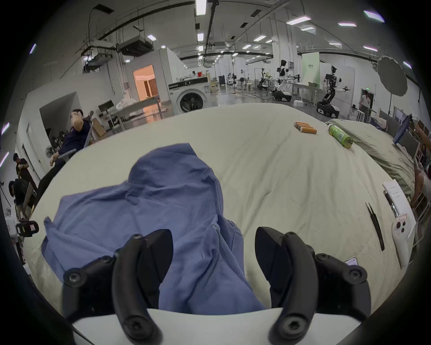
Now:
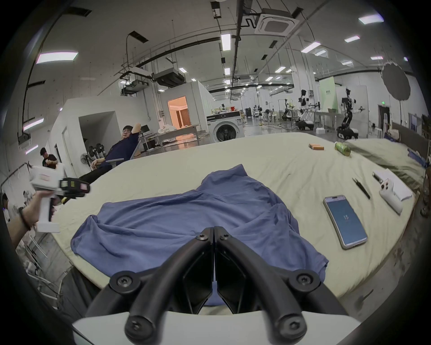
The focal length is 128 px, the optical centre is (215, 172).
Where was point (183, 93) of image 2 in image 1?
[149, 62]
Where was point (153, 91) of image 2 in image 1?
[117, 62]
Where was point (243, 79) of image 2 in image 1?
[218, 46]
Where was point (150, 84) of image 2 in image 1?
[114, 56]
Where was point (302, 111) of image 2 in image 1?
[279, 81]
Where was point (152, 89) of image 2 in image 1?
[116, 61]
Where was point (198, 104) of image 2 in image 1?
[166, 73]
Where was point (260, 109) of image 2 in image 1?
[234, 77]
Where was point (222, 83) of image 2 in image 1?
[195, 50]
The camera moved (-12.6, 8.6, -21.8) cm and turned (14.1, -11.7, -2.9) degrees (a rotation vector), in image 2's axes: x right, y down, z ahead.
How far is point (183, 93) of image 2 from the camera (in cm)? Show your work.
Match in image 1: (149, 62)
Lens distortion: too large to triangulate
Estimated depth ≈ 608.9 cm
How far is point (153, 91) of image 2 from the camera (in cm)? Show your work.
Match in image 1: (117, 62)
Lens distortion: too large to triangulate
Estimated depth ≈ 547.9 cm
